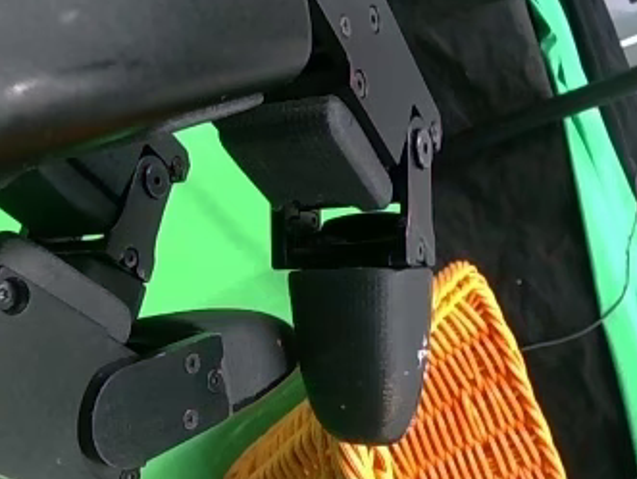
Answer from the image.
[request] Compute the norm of the vector from the point at 333,301 to the point at 126,212.
[A] 1.8cm [B] 3.7cm
[reply] [B]
[request] If I'm looking through this camera, how far away is the point at 370,218?
[A] 9.2cm [B] 29.4cm [C] 13.5cm [D] 19.9cm
[reply] [C]
[request] depth from camera for the point at 89,127
[A] 6.8cm [B] 4.7cm
[reply] [A]
[request] Of the two, the point at 253,191 and the point at 27,337, which one is farther back?
[A] the point at 27,337 [B] the point at 253,191
[reply] [B]
[request] The point at 203,339 — depth?
[A] 5.0cm [B] 51.6cm [C] 23.7cm [D] 10.9cm
[reply] [D]
[request] From where this photo was taken, how far away is the point at 126,212?
[A] 6.0cm [B] 11.9cm
[reply] [B]
[request] What is the distance between the camera and the point at 333,301?
[A] 25.4cm [B] 12.9cm [C] 50.3cm [D] 6.5cm
[reply] [B]
